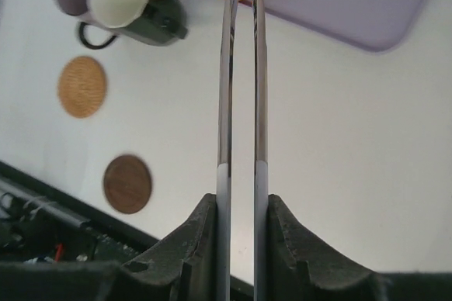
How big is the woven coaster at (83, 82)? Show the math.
Real size: about 9.8 cm
Opposite edges: (81, 57), (81, 117)
Apparent size = 117 - 57 = 60 px
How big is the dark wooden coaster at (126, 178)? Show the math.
Real size: about 9.0 cm
Opposite edges: (127, 155), (127, 213)
Apparent size = 213 - 155 = 58 px
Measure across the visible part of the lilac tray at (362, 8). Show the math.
Real size: about 17.3 cm
Opposite edges: (270, 13), (418, 13)
Apparent size = 418 - 270 = 148 px
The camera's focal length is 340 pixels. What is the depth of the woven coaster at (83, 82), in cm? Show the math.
Distance = focal length * real size / apparent size = 340 * 9.8 / 60 = 55.5 cm
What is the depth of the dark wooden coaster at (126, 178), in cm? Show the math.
Distance = focal length * real size / apparent size = 340 * 9.0 / 58 = 52.8 cm
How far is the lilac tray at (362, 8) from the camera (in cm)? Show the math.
Distance = focal length * real size / apparent size = 340 * 17.3 / 148 = 39.7 cm
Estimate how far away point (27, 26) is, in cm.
58.3
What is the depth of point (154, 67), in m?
0.50
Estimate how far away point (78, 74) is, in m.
0.54
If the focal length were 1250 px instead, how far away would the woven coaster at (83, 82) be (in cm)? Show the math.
Distance = focal length * real size / apparent size = 1250 * 9.8 / 60 = 204.2 cm
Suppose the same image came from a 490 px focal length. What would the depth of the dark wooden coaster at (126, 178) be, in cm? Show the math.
Distance = focal length * real size / apparent size = 490 * 9.0 / 58 = 76.0 cm
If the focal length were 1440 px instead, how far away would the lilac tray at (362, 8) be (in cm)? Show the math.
Distance = focal length * real size / apparent size = 1440 * 17.3 / 148 = 168.3 cm
